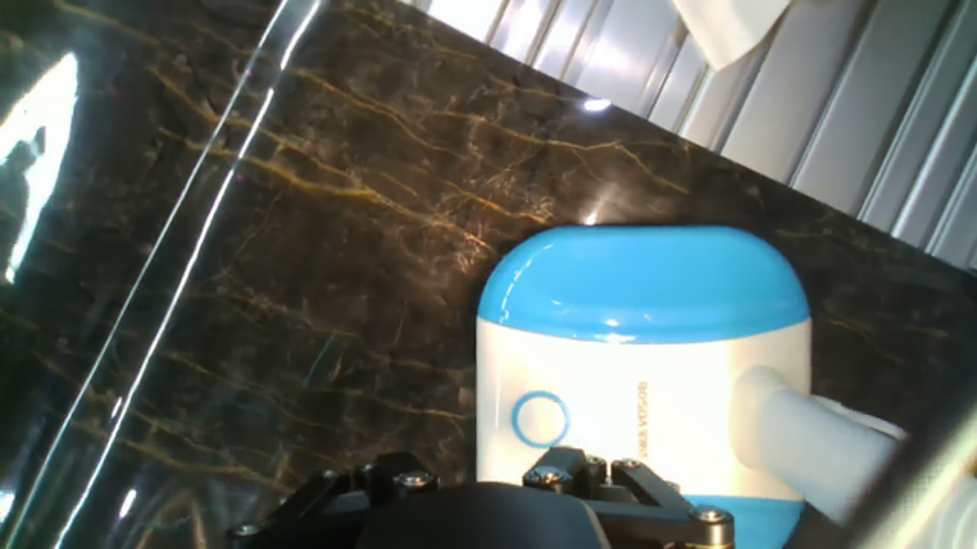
Please work out how wide the button at x=541, y=418 is. I need it in mm. Just the number. 26
Tell me how far into the scene the button at x=541, y=418 sits, measured from the camera. I need it in mm. Just the number. 315
